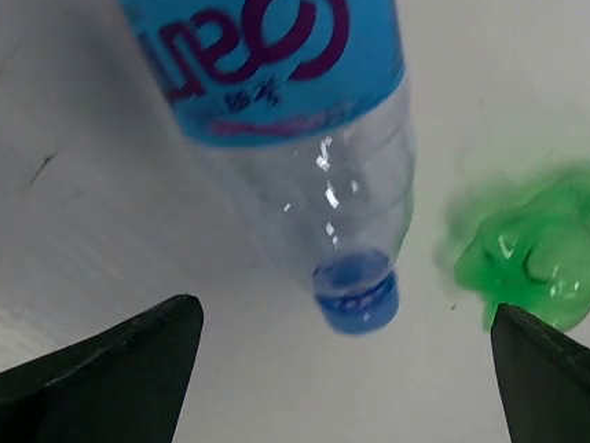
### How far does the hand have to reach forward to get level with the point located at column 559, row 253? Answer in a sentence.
The axial distance from the jaws to the point located at column 559, row 253 is 0.06 m.

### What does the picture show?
A clear plastic bottle with a blue label and blue cap lies on a pale surface near a shiny green object, with two dark gripper fingers at the bottom corners.

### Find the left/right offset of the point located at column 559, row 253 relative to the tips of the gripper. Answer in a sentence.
The left/right displacement of the point located at column 559, row 253 relative to the tool tip is 0.09 m right.

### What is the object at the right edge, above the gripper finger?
It is a shiny, translucent green object with an irregular shape.

